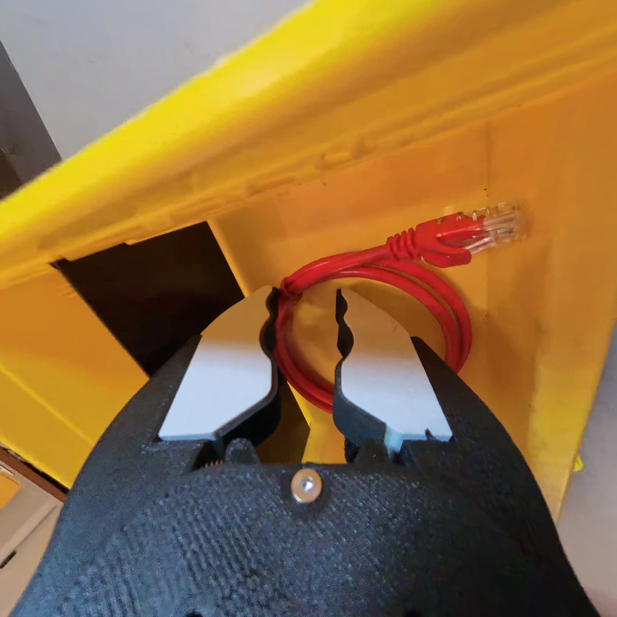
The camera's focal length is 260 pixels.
From the lens, point (185, 226) is about 0.128 metres away.
The depth at point (450, 423) is 0.065 metres.
Measured from the camera, point (301, 578) is 0.039 metres away.
Point (168, 62) has a depth from the camera of 0.111 metres.
A string stretched from point (383, 141) to point (149, 75) would measure 0.126 metres.
